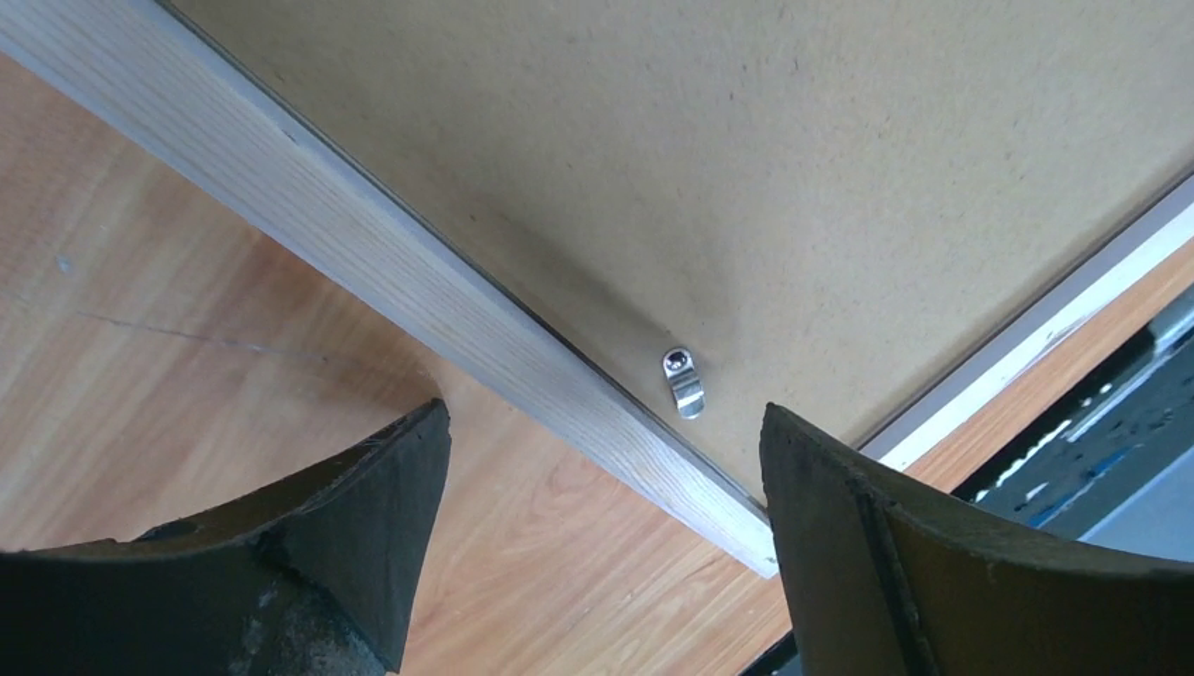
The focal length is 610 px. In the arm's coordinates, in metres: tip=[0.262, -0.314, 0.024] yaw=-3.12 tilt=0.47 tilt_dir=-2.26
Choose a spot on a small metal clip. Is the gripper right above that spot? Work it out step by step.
Small metal clip: pixel (677, 359)
Spot straight below the gripper: (602, 415)
Offset right in the image ≈ 0.024 m
Offset up in the image ≈ 0.005 m
Image right, in the arm's axes = (cos(yaw), sin(yaw)) = (cos(-3.12), sin(-3.12)) = (-1.000, -0.022)
Image up, in the arm's axes = (-sin(yaw), cos(yaw)) = (0.022, -1.000)
Move = offset right * image right + offset up * image up = 0.024 * (-1.000, -0.022) + 0.005 * (0.022, -1.000) = (-0.024, -0.006) m
New position = tip + move = (0.262, -0.314) + (-0.024, -0.006) = (0.238, -0.320) m
Distance to move = sqrt((-0.024)^2 + (-0.006)^2) = 0.025 m
Lined up (within 0.02 m)? 0.025 >= 0.02, so no
